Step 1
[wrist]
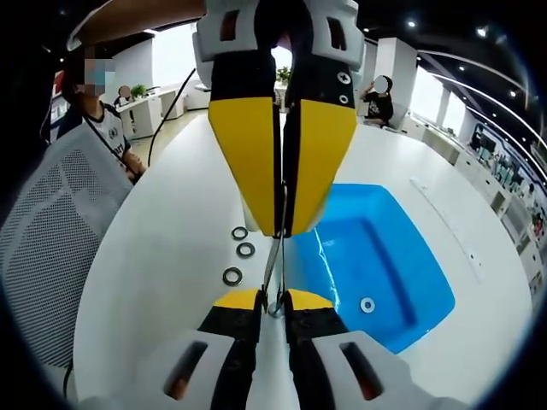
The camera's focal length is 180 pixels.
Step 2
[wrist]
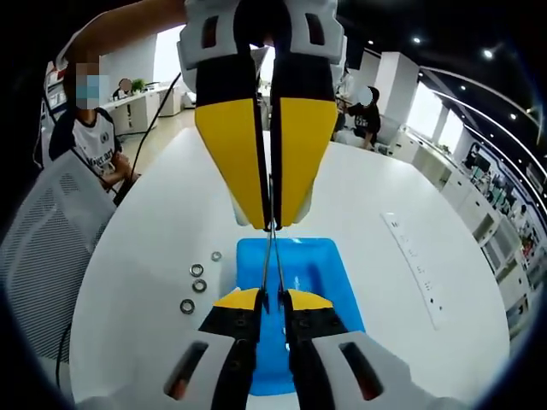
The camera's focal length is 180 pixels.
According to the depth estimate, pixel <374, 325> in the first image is 12 cm from the camera.
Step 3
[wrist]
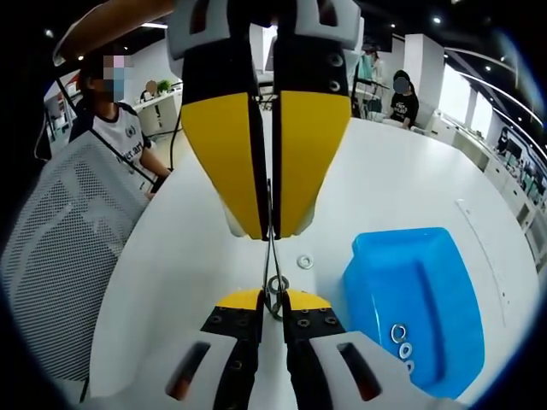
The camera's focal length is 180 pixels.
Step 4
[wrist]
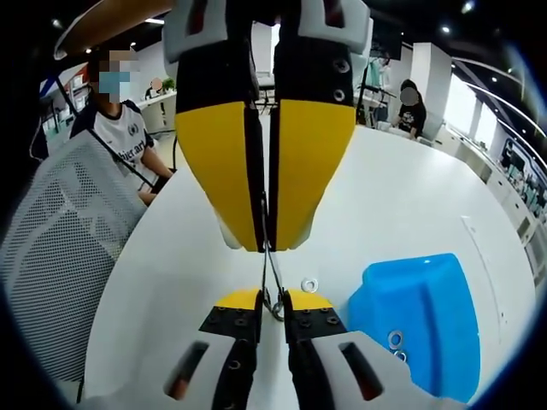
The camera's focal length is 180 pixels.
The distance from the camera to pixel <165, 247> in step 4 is 18 cm.
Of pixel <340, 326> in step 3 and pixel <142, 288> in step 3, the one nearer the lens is pixel <340, 326> in step 3.
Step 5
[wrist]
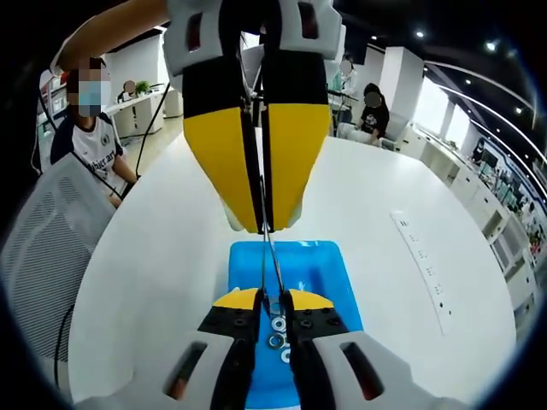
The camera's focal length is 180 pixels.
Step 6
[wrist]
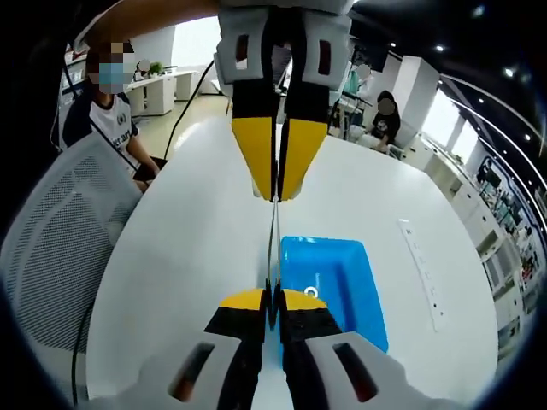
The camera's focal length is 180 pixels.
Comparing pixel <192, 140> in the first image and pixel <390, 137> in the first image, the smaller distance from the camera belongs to pixel <192, 140> in the first image.
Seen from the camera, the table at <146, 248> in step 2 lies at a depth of 22 cm.
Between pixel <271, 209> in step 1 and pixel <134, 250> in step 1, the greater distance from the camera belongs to pixel <134, 250> in step 1.
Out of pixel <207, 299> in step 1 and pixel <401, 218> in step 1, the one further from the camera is pixel <401, 218> in step 1.
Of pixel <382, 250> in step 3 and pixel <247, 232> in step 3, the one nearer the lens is pixel <247, 232> in step 3.
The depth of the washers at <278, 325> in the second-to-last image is 17 cm.
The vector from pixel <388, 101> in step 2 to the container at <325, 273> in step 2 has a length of 423 cm.
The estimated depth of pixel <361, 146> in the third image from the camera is 37 cm.
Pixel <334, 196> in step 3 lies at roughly 24 cm from the camera.
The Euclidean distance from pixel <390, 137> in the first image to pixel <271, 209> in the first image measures 78 cm.
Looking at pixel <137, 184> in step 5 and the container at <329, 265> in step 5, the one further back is pixel <137, 184> in step 5.
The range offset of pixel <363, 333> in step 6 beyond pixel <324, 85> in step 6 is 9 cm.
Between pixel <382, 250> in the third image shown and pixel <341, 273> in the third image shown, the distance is 5 cm.
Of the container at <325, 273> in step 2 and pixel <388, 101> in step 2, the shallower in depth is the container at <325, 273> in step 2.
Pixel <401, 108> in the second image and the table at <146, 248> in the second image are 466 cm apart.
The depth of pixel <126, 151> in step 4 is 49 cm.
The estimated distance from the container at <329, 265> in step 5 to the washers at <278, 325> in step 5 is 9 cm.
